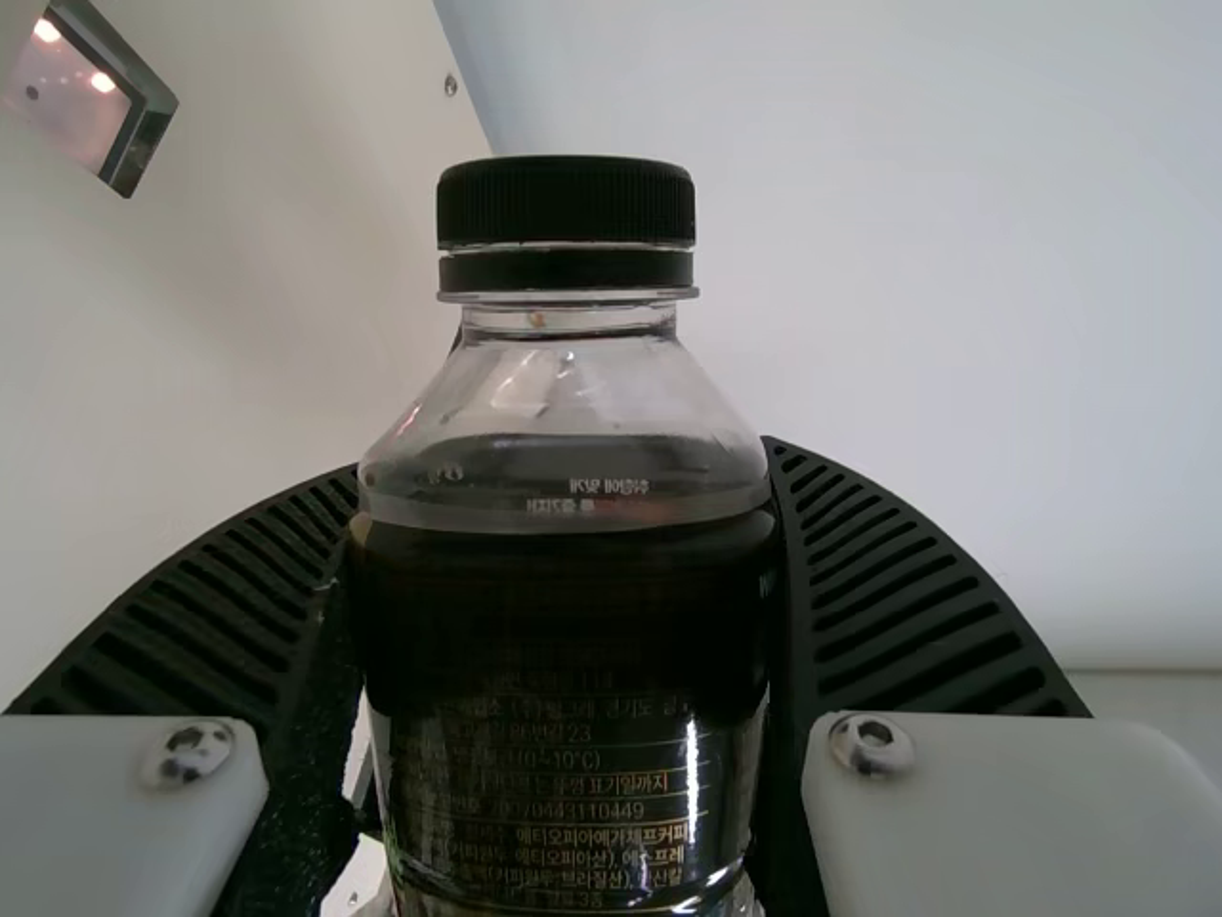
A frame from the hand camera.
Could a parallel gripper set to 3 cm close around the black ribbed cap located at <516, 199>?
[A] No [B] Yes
B

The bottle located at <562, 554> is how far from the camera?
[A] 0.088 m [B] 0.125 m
A

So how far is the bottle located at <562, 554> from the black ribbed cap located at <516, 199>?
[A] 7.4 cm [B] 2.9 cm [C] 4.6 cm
C

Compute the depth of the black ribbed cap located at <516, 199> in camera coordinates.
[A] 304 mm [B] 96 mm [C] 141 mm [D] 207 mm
B

